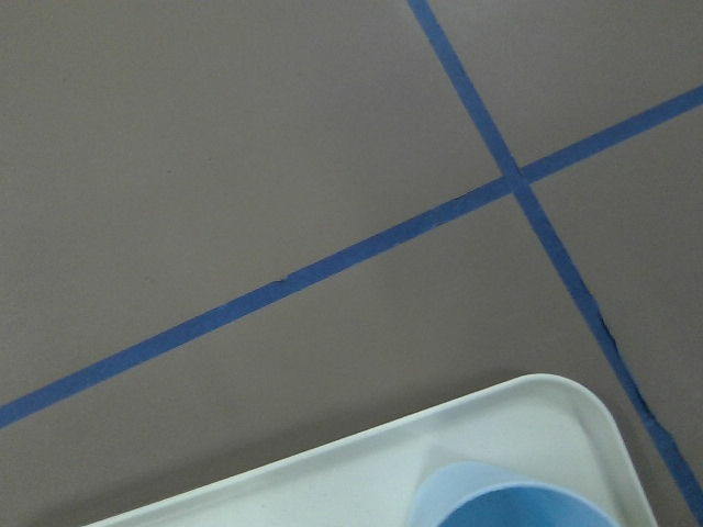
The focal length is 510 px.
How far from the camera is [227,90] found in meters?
0.279

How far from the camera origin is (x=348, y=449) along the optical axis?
24.3 centimetres

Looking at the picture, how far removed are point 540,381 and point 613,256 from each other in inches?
3.05

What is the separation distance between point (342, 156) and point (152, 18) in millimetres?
135

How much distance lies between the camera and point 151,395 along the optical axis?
250mm

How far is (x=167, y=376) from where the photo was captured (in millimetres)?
252

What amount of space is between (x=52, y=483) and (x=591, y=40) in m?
0.362

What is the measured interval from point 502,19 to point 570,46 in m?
0.041

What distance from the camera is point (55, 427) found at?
9.75 inches

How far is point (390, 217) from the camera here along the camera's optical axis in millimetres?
266

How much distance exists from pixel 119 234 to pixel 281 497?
15.5 cm

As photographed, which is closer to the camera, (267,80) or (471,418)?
(471,418)

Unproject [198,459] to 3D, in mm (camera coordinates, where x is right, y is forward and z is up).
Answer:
(-74, 245, -93)

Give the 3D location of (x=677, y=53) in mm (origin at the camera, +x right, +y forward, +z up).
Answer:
(181, 282, 119)

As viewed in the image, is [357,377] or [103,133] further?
[103,133]

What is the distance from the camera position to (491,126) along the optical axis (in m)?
0.274

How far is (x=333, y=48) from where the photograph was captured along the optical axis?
0.283 metres

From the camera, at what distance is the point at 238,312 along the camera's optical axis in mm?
257

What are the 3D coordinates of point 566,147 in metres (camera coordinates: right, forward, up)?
(0.114, 0.272, 0.063)

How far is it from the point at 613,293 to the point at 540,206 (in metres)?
0.057
